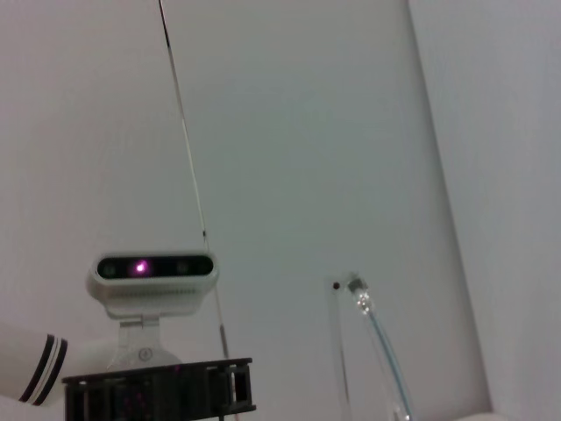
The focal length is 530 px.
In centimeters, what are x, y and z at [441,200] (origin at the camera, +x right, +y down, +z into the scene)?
(24.0, -1.8, 82.6)

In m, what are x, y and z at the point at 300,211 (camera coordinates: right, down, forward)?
(0.020, 0.000, 0.776)

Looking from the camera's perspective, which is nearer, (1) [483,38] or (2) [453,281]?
(1) [483,38]

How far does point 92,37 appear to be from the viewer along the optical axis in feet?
2.405

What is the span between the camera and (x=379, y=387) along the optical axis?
0.775 m

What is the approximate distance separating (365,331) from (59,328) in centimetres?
42.1

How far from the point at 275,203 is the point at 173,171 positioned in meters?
0.151

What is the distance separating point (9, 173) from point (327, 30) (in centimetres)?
49.1

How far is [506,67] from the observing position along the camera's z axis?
63.7 centimetres

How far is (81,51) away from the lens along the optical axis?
2.391 ft

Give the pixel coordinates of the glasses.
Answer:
[378, 338]

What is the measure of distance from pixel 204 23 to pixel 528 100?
0.445m

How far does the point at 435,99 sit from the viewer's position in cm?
80.3

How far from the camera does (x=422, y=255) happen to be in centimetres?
81.0

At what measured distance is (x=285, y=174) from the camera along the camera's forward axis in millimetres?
775

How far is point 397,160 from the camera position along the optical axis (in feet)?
2.678

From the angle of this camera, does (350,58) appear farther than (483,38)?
Yes
